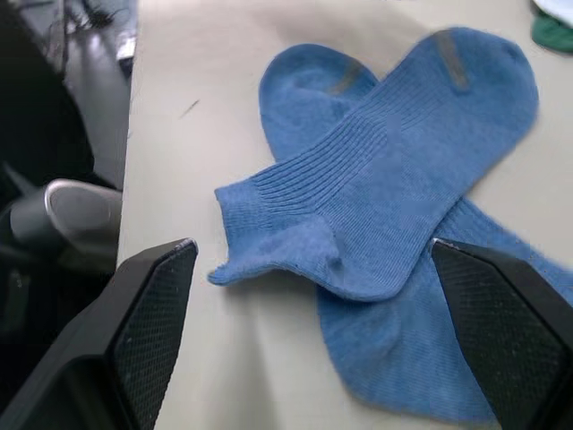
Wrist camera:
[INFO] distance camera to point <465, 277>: 8.6 centimetres.
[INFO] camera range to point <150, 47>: 27.8 centimetres.
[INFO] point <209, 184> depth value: 18.3 centimetres.
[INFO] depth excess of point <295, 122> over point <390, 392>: 8.3 centimetres.
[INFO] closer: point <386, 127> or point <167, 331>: Point <167, 331>.
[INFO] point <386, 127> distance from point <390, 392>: 12.6 centimetres.
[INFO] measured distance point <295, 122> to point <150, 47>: 16.3 centimetres.
